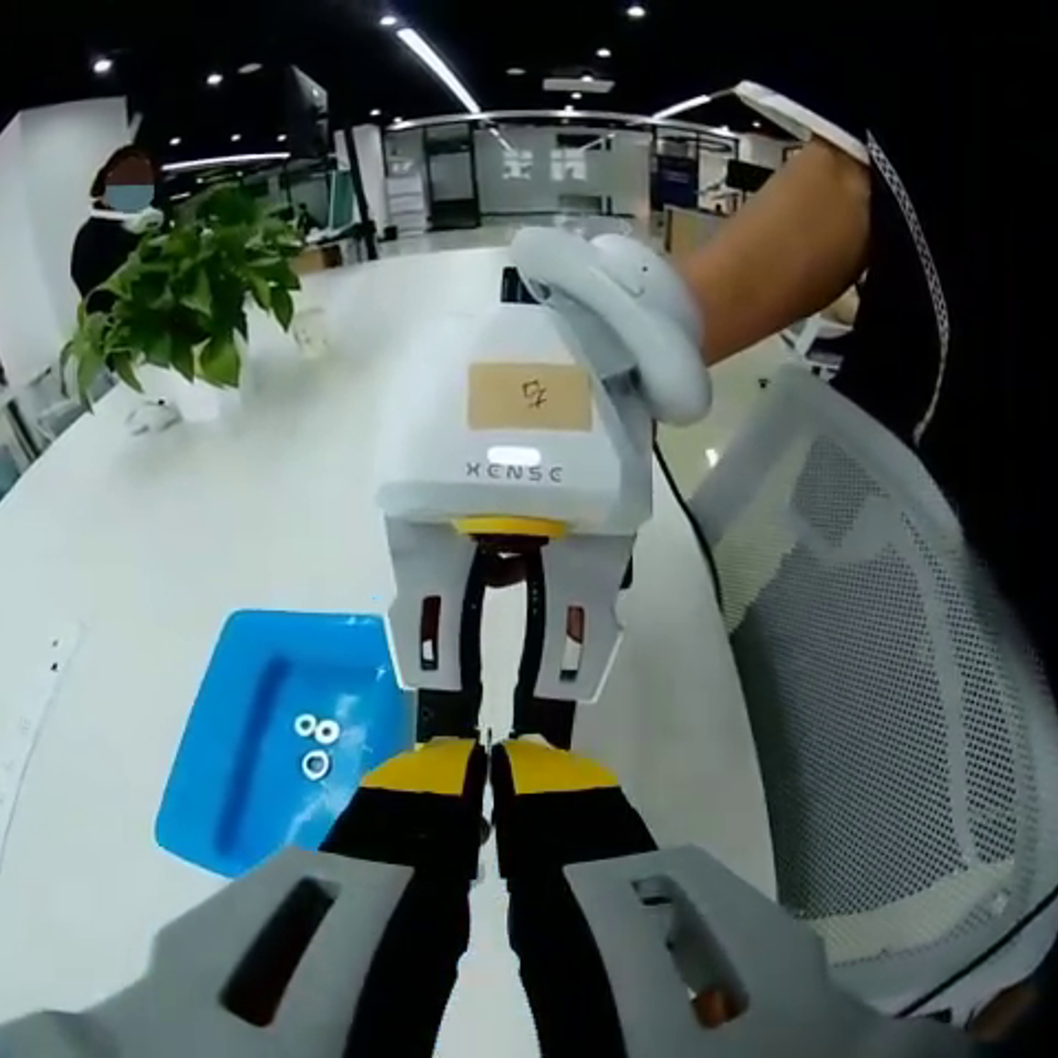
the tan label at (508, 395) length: 1.0 inches
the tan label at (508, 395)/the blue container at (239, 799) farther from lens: The blue container
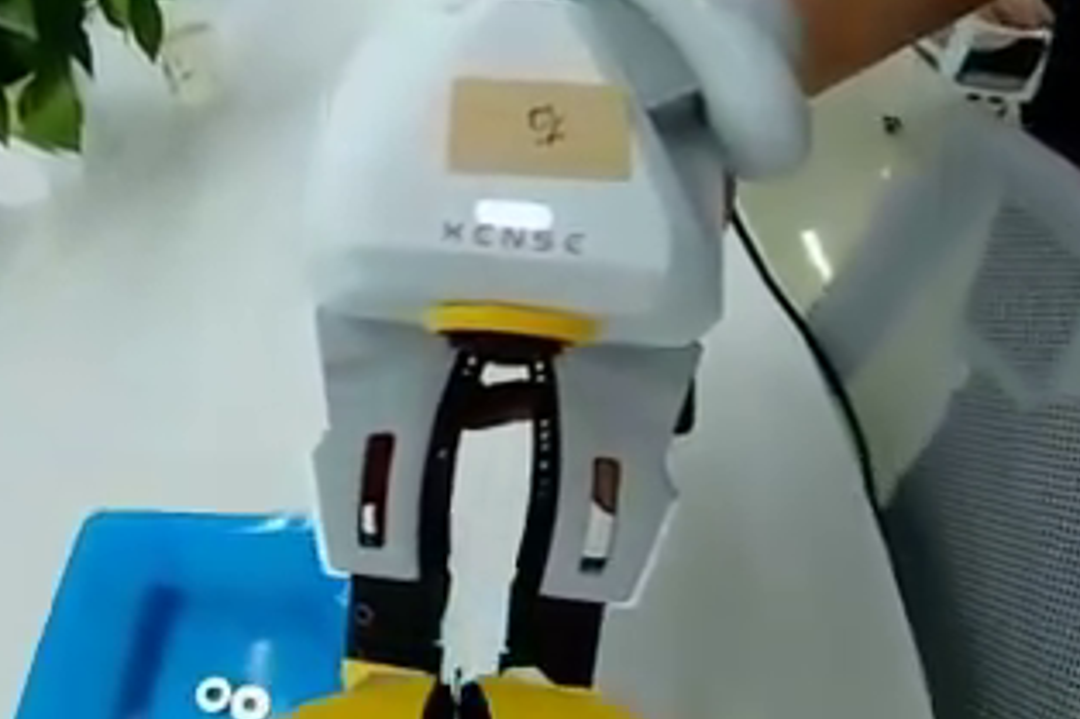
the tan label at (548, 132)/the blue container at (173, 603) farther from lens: The blue container
